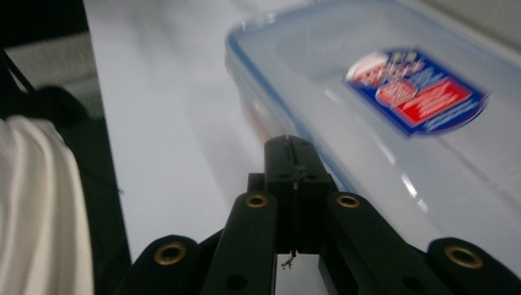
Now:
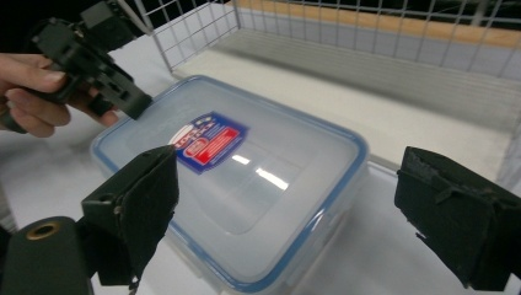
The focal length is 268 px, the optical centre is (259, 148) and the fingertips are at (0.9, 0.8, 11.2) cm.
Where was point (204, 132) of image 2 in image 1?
[408, 74]
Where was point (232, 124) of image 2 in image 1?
[455, 78]
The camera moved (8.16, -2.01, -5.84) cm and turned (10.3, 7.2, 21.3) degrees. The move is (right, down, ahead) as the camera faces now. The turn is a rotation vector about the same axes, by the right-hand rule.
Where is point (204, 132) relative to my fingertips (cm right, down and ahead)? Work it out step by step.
Same point in image 1: (408, 74)
Lens distortion: small
Corrected for the turn = (408, 74) rotated by (-10.3, -7.2, -21.3) degrees = (337, 87)
Parallax in x = 337 − 204 = 133 px
Pixels from centre = 337 − 259 = 78 px
Depth = (focal length × move right − pixels from centre × move ahead) / parallax = (268 × 8.16 − 78 × (-5.84)) / 133 = (2186.88 − (-455.52)) / 133 = 2642.4 / 133 = 19.9 cm
Right of the camera = (x − centre x) × depth / focal length = (204 − 259) × 19.9 / 268 = -4.1 cm
Down from the camera = (y − centre y) × depth / focal length = (132 − 148) × 19.9 / 268 = -1.2 cm
Offset = (right, down, depth) − fingertips = (-4.1, -1.2, 19.9) − (0.9, 0.8, 11.2) = (-5.0, -2.0, 8.7) cm
Between the fingers? no
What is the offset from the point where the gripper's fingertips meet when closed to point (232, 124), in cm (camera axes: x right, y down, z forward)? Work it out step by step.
Same point in image 1: (455, 78)
Lens distortion: small
Corrected for the turn = (455, 78) rotated by (-10.3, -7.2, -21.3) degrees = (375, 77)
Parallax in x = 375 − 232 = 143 px
Pixels from centre = 375 − 259 = 116 px
Depth = (focal length × move right − pixels from centre × move ahead) / parallax = (268 × 8.16 − 116 × (-5.84)) / 143 = (2186.88 − (-677.44)) / 143 = 2864.32 / 143 = 20.0 cm
Right of the camera = (x − centre x) × depth / focal length = (232 − 259) × 20.0 / 268 = -2.0 cm
Down from the camera = (y − centre y) × depth / focal length = (124 − 148) × 20.0 / 268 = -1.8 cm
Offset = (right, down, depth) − fingertips = (-2.0, -1.8, 20.0) − (0.9, 0.8, 11.2) = (-2.9, -2.6, 8.8) cm
Between the fingers? no
